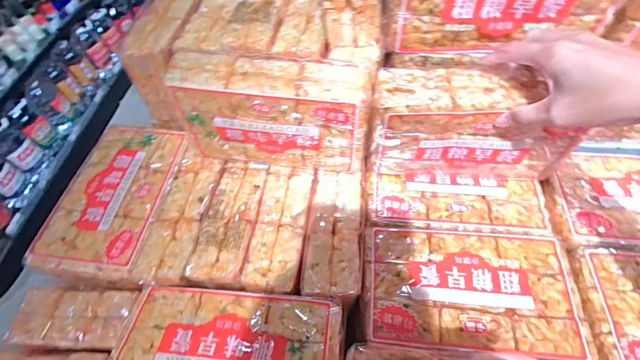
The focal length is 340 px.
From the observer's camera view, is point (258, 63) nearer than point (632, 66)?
No

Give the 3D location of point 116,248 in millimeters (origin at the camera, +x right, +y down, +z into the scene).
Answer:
(-251, 85, 418)

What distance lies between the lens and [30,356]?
14.59 inches

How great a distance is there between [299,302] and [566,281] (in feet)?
0.97

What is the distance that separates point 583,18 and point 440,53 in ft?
0.48

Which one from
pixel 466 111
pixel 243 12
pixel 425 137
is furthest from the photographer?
pixel 243 12

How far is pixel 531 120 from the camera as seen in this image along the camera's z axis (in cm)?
32.1

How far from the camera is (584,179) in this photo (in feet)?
1.45

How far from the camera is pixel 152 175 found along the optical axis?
19.18 inches

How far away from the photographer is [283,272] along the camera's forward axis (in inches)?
15.33

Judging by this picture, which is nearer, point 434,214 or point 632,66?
point 632,66

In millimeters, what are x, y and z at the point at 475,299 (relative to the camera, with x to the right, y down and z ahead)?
(170, 130, 368)

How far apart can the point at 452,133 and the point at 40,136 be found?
2130mm

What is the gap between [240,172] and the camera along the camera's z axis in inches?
18.36

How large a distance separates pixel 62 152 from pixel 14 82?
409 millimetres

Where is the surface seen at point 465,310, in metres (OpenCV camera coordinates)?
(0.157, 0.140, 0.363)

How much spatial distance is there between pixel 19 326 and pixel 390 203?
46.2 cm

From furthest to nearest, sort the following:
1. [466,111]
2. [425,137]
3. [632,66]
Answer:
[425,137] → [466,111] → [632,66]

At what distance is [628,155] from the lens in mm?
465

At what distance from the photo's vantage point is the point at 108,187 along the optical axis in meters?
0.46

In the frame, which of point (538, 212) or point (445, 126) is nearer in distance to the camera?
point (445, 126)

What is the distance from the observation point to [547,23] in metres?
0.36

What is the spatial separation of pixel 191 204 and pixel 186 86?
0.15 m
